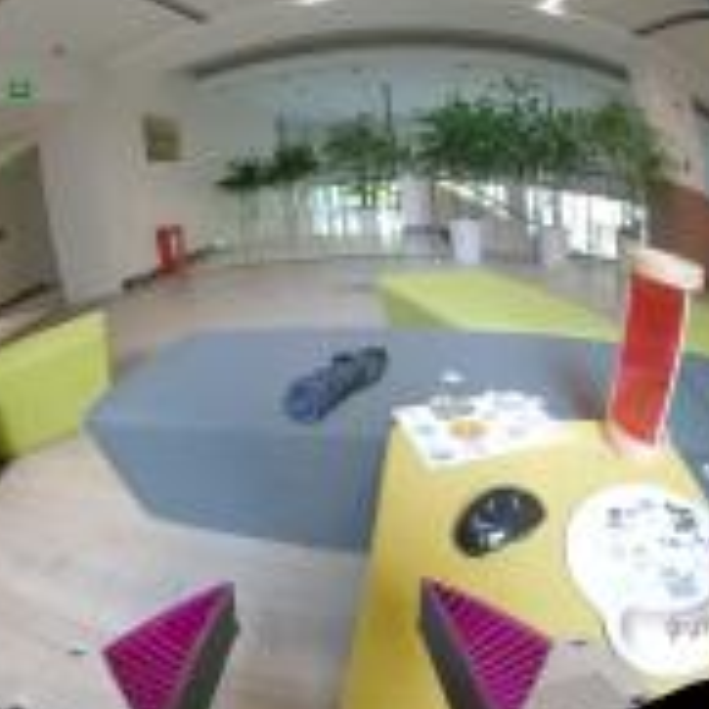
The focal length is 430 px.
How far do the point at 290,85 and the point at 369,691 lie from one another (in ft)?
25.169

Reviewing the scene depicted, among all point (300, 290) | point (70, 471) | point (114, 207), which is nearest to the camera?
point (70, 471)

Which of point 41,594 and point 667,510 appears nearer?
point 667,510

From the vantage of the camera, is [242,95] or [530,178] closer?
[530,178]

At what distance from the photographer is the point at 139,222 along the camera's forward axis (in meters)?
4.654

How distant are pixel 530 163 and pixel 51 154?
5277 mm

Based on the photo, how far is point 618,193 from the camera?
4.039m

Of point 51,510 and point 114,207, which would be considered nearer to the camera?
point 51,510

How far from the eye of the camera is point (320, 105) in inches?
243.45

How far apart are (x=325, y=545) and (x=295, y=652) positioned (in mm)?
263

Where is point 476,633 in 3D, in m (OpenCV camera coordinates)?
(0.038, 0.079, 0.102)

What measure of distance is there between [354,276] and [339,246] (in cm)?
179.0

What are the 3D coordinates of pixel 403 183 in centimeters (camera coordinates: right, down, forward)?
(67.9, -229.4, 536.8)

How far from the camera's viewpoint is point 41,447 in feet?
4.438

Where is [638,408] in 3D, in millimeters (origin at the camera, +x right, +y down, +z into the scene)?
(360, 51, 449)

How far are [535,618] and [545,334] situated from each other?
827mm

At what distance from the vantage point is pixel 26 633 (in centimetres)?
59.0

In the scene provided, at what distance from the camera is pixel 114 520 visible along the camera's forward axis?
98.0cm

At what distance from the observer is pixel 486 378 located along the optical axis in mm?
777

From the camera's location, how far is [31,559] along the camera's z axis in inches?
31.93

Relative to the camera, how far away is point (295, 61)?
528.2 centimetres

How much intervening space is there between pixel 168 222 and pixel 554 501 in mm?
5851

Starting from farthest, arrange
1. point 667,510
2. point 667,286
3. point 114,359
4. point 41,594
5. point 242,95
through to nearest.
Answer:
point 242,95, point 114,359, point 41,594, point 667,286, point 667,510
